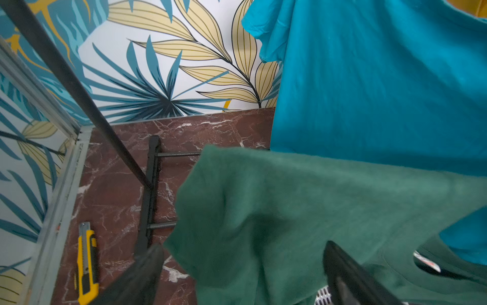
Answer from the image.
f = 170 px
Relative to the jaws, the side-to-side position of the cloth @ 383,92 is 19.5 cm right.
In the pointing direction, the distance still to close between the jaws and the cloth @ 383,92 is 18.4 cm.
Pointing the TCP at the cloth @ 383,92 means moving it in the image up.
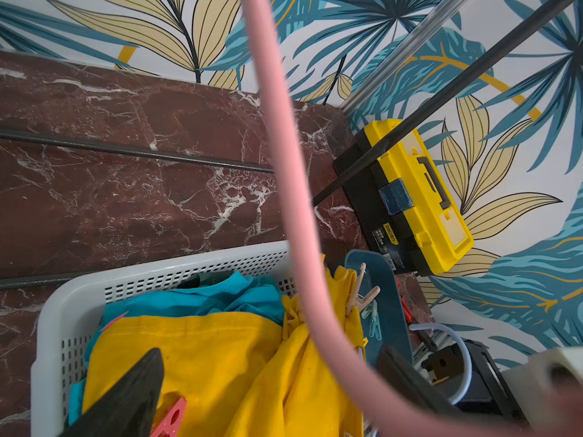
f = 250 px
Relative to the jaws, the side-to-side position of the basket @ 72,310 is 19.5 cm left.
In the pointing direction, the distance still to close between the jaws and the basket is 11.5 cm.
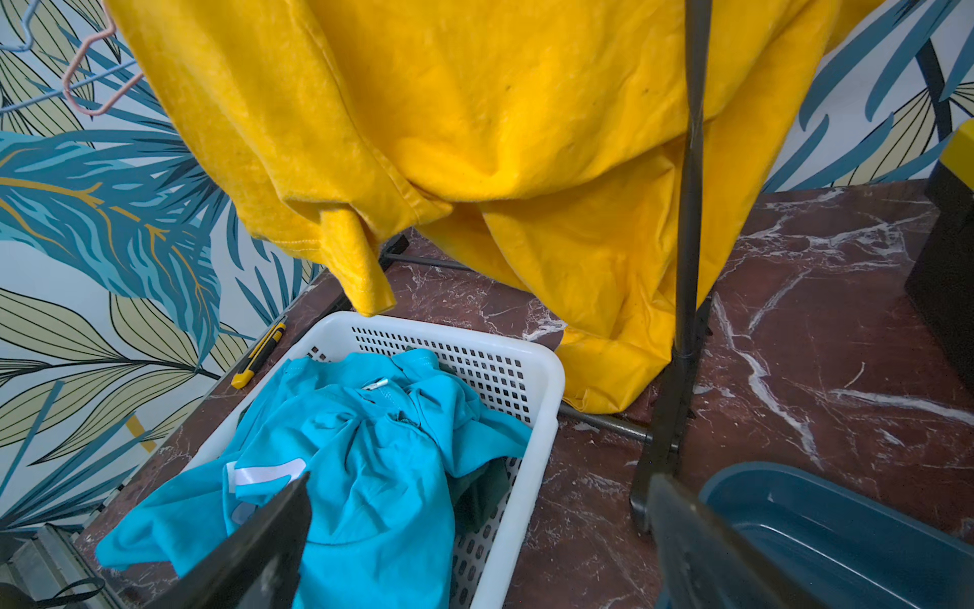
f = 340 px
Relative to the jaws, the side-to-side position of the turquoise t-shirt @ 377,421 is 9.5 cm left.
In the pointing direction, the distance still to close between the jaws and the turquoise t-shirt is 17.0 cm.
